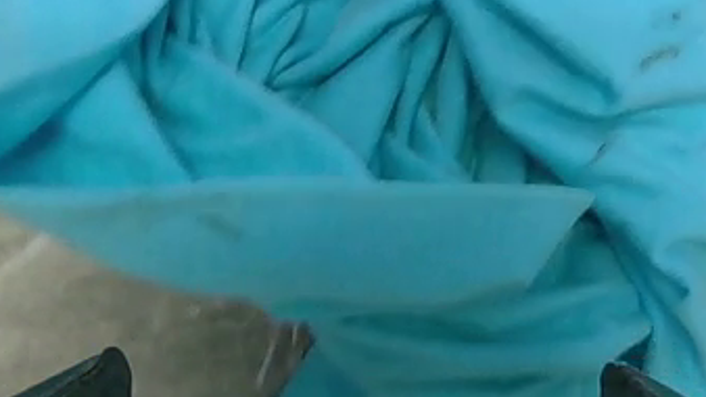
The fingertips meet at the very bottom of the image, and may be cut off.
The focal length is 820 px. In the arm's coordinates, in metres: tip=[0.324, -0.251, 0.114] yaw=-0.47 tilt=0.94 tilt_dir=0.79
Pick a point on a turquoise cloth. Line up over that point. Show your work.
Turquoise cloth: at (377, 57)
Where the gripper would land: (243, 339)
Gap right in the image ~ 0.032 m
Gap up in the image ~ 0.081 m
Image right, in the arm's axes = (cos(yaw), sin(yaw)) = (cos(-0.47), sin(-0.47)) = (0.892, -0.453)
Image up, in the arm's axes = (-sin(yaw), cos(yaw)) = (0.453, 0.892)
Move = gap right * image right + gap up * image up = 0.032 * (0.892, -0.453) + 0.081 * (0.453, 0.892) = (0.065, 0.058) m
New position = tip + move = (0.324, -0.251) + (0.065, 0.058) = (0.389, -0.193) m
Distance to move = sqrt(0.065**2 + 0.058**2) = 0.087 m
Lined up to begin with (within 0.02 m)? 0.087 >= 0.02, so no
